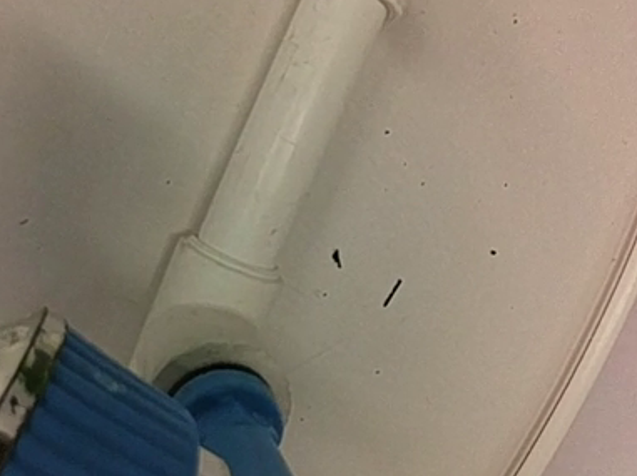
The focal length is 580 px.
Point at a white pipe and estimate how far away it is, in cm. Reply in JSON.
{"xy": [340, 19], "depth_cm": 14.7}
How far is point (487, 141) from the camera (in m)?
0.249
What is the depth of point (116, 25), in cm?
14.1
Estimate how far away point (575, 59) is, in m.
0.272
